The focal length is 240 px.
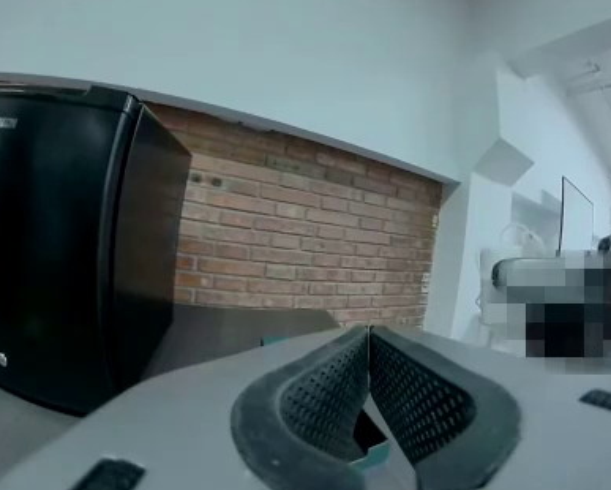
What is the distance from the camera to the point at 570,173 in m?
1.47

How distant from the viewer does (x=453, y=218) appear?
102.9 cm

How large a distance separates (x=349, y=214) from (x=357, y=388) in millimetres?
923

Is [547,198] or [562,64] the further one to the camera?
[547,198]

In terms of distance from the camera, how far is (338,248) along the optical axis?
0.99 meters

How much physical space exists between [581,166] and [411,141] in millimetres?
2969

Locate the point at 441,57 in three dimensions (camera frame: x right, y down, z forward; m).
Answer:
(0.671, -0.987, 0.882)

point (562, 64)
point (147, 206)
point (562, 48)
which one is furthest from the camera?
point (562, 64)

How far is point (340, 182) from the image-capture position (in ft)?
3.16

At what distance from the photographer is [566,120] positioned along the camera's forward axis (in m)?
1.42

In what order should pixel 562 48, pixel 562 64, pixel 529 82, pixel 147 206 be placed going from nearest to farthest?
1. pixel 147 206
2. pixel 562 48
3. pixel 562 64
4. pixel 529 82

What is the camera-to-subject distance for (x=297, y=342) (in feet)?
0.34

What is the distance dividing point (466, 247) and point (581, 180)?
264.9 cm

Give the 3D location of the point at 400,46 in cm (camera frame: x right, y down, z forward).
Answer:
(39.5, -91.8, 81.6)

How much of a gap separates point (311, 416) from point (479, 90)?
1443 millimetres

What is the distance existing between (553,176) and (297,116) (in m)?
2.28

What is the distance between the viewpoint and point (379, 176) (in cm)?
100.8

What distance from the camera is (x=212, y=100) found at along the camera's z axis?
26.74 inches

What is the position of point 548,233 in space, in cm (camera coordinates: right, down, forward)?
(198.7, -2.6, 134.6)

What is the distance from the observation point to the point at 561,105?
54.39 inches

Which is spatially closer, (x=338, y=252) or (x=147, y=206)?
(x=147, y=206)

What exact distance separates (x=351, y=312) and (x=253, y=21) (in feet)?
4.02

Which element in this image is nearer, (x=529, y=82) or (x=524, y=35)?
(x=524, y=35)
